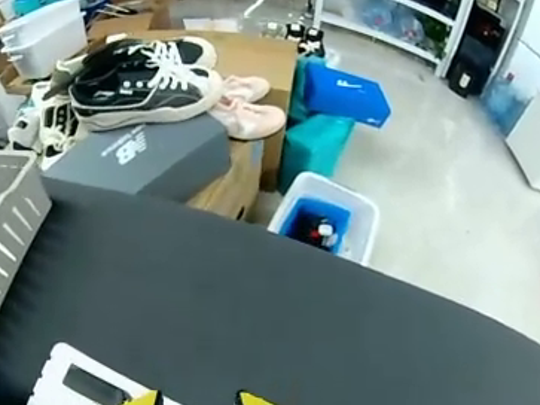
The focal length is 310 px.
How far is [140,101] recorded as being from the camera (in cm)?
53.0

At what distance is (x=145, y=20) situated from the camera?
5.861ft

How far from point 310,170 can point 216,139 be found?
0.593 meters

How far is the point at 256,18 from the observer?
8.415ft

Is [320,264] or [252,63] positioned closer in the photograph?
[320,264]

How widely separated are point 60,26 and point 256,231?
1577mm

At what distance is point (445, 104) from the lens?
2134 millimetres

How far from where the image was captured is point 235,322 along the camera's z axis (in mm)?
260

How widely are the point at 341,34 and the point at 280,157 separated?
6.951ft

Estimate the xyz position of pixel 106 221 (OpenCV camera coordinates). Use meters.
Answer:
(-0.176, 0.015, 0.308)

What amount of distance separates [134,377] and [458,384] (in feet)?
1.072

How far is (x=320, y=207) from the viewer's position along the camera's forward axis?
1.100m

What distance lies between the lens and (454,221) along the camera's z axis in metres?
1.423

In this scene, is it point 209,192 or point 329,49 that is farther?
point 329,49

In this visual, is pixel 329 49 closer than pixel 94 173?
No

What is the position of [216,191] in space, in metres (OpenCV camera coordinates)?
(-0.114, -0.025, 0.674)

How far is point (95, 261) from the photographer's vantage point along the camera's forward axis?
277 millimetres

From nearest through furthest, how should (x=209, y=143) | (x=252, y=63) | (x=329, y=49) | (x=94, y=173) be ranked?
1. (x=94, y=173)
2. (x=209, y=143)
3. (x=252, y=63)
4. (x=329, y=49)

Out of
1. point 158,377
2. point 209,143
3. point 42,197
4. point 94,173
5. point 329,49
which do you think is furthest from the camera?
point 329,49

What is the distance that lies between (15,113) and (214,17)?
81.60 inches

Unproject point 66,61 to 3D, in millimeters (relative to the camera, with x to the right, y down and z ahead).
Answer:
(-439, -365, 576)

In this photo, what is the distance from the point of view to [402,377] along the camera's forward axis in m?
0.247

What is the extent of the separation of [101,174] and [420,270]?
1232 millimetres
